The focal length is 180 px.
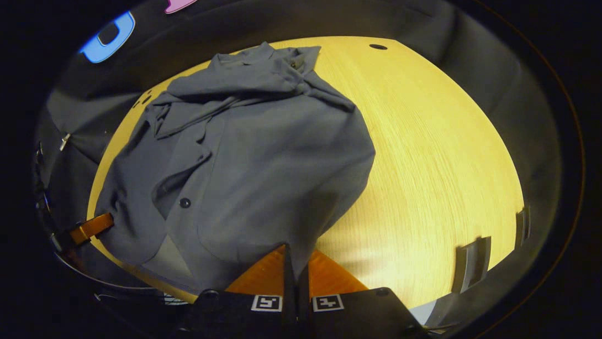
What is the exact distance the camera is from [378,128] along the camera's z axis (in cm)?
22.0

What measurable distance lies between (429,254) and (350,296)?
0.144 metres

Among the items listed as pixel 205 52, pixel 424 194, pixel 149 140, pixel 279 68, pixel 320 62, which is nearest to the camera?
pixel 424 194

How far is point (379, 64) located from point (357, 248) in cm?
41.0

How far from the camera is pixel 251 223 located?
160 mm

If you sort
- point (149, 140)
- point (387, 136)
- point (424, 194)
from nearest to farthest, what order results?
point (424, 194), point (387, 136), point (149, 140)

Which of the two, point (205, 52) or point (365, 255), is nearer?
point (365, 255)

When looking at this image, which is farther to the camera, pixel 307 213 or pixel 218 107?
pixel 218 107

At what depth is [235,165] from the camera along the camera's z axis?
206 millimetres

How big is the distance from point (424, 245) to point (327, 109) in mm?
230

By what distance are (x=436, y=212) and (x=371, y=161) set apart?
107 millimetres

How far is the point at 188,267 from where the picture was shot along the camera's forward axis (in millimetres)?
135

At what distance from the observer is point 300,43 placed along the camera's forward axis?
1.368 feet

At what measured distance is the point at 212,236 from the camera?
0.497 ft

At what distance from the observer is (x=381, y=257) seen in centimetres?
14.5

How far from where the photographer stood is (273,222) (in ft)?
0.523

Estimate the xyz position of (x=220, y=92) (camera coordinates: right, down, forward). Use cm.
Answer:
(-13.3, -14.7, 24.9)

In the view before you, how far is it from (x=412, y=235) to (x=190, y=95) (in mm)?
424

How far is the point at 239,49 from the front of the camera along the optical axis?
46.3 cm

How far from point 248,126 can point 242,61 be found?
1.042 ft

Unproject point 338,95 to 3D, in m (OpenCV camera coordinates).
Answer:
(0.053, -0.115, 0.222)

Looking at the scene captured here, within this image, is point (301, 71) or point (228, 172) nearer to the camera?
point (228, 172)

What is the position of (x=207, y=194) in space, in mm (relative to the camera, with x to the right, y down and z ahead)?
(-108, 33, 184)
